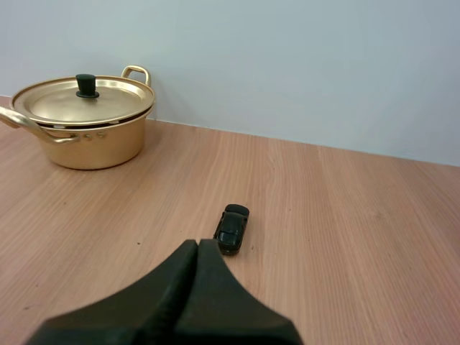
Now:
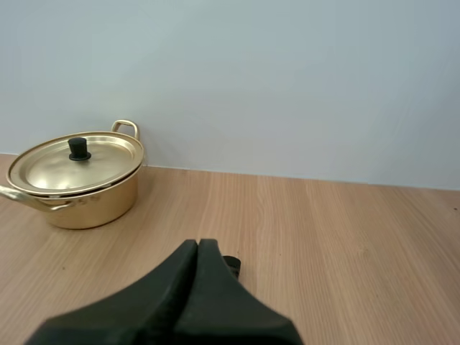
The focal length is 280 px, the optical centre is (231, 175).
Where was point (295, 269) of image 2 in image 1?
[304, 224]
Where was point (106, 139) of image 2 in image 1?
[116, 84]
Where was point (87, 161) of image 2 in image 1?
[95, 99]
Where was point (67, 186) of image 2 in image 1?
[73, 119]
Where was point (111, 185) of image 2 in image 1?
[118, 122]
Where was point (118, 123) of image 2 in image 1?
[129, 69]
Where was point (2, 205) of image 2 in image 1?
[5, 142]
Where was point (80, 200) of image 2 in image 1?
[85, 136]
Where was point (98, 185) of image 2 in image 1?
[106, 120]
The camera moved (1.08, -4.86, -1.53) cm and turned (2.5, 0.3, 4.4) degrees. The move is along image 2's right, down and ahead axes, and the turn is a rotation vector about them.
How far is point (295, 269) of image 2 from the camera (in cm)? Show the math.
Match in image 1: (304, 224)
Lens distortion: small
Without the rotation = (304, 224) rotated by (-2.5, -0.3, -4.4) degrees = (307, 231)
Disparity in y = 231 - 269 = -38 px
Pixels from centre = 231 - 175 = 56 px
Depth = (focal length * move down - pixels from centre * move ahead) / disparity = (280 * (-4.86) - 56 * (-1.53)) / (-38) = (-1360.8 - (-85.68)) / (-38) = -1275.12 / (-38) = 33.6 cm
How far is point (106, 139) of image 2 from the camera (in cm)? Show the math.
Match in image 1: (116, 84)
Lens distortion: small
Without the rotation = (116, 84) rotated by (-2.5, -0.3, -4.4) degrees = (110, 106)
Disparity in y = 106 - 139 = -33 px
Pixels from centre = 106 - 175 = -69 px
Depth = (focal length * move down - pixels from centre * move ahead) / disparity = (280 * (-4.86) - (-69) * (-1.53)) / (-33) = (-1360.8 - 105.57) / (-33) = -1466.37 / (-33) = 44.4 cm
